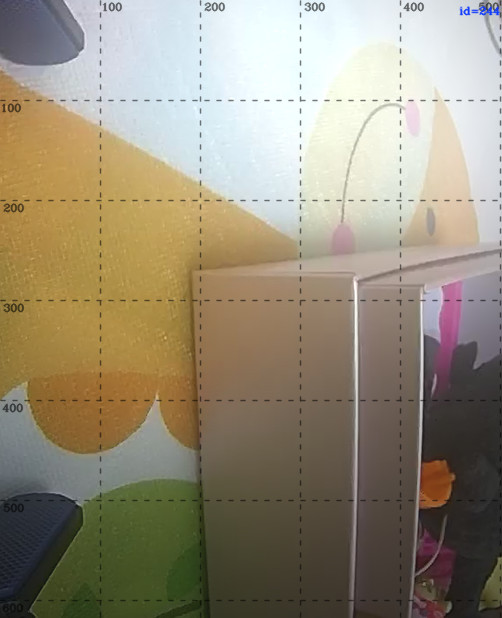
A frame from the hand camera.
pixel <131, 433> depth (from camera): 168 millimetres
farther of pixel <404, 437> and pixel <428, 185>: Pixel <428, 185>
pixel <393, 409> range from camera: 154 millimetres
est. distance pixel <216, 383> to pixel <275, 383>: 19 millimetres
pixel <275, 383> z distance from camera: 171 millimetres
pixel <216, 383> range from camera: 182 millimetres
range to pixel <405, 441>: 153 millimetres
